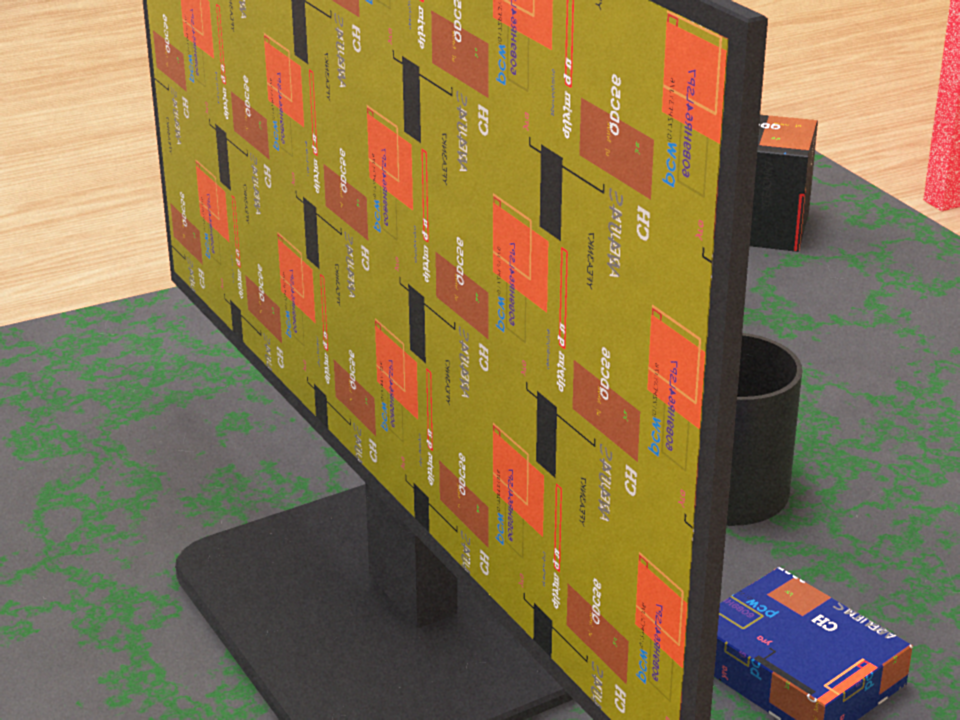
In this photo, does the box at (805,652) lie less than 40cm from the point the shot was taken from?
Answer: nope
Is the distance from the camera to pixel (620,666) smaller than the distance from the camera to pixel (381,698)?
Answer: yep
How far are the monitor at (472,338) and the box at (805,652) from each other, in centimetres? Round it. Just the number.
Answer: 26
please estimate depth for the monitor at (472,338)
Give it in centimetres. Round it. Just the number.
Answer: 77
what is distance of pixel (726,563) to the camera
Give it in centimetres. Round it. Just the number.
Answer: 101
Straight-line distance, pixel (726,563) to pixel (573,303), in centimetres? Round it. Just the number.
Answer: 37
